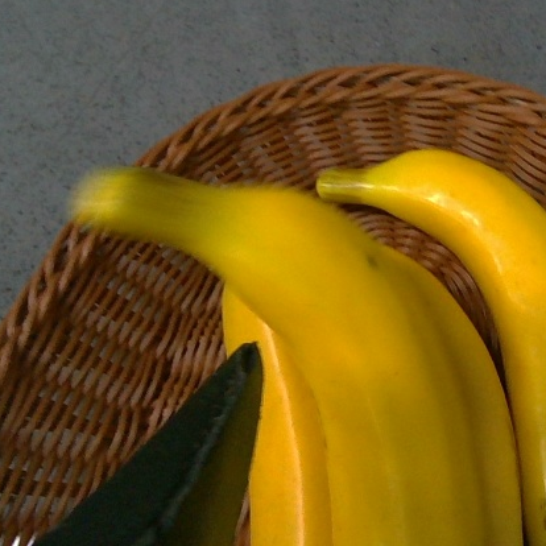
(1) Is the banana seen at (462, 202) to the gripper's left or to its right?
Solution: right
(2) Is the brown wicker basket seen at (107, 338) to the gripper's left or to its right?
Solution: left
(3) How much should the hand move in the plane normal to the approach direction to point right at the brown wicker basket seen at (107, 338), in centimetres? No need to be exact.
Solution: left: 11, then down: 7
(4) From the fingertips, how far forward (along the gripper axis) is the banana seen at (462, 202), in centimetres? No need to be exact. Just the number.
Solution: 12
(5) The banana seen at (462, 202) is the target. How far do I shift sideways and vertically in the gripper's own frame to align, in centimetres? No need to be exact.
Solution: right: 4, then down: 3
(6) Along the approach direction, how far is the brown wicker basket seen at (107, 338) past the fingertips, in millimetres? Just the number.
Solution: 87
